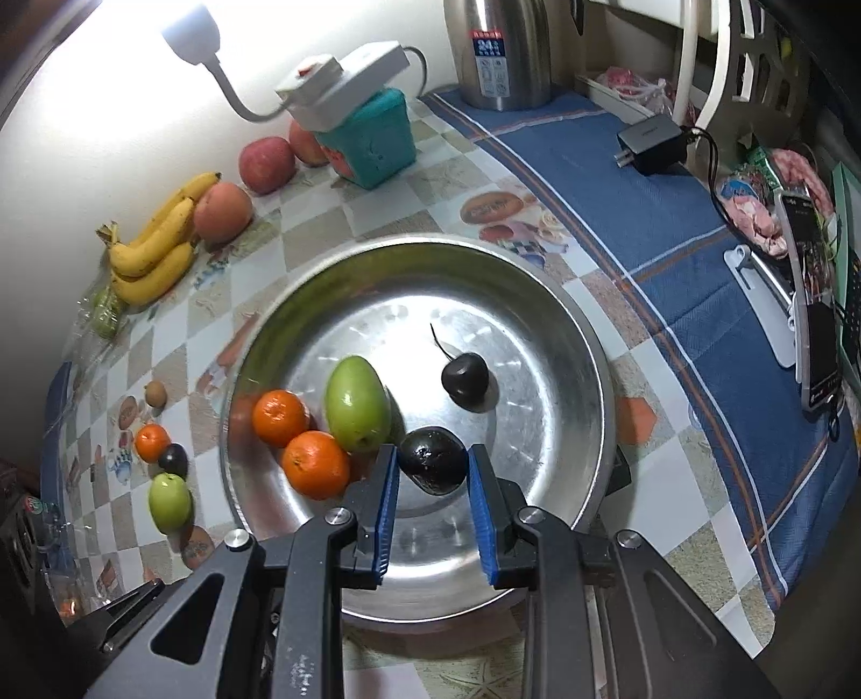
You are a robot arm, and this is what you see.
1. How much is the width of the green fruit at x=357, y=404, in cm?
roughly 3.6 cm
2. How long is the green fruit at x=357, y=404, in cm?
roughly 5.5 cm
3. Distance, the green fruit at x=357, y=404 to the teal box at x=372, y=144, in cm?
roughly 23.3 cm
4. Say the depth of the green fruit at x=357, y=404. Answer in cm.
roughly 17.0 cm
